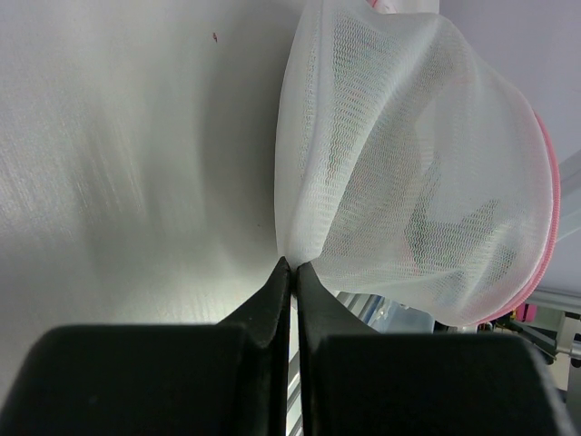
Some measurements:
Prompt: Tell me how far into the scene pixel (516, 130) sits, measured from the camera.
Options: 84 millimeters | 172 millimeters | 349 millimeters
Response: 172 millimeters

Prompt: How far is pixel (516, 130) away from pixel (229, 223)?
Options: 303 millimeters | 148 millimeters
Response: 148 millimeters

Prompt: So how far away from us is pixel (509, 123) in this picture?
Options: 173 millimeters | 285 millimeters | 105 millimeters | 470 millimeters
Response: 173 millimeters

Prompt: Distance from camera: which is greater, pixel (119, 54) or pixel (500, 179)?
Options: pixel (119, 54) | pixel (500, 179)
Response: pixel (500, 179)

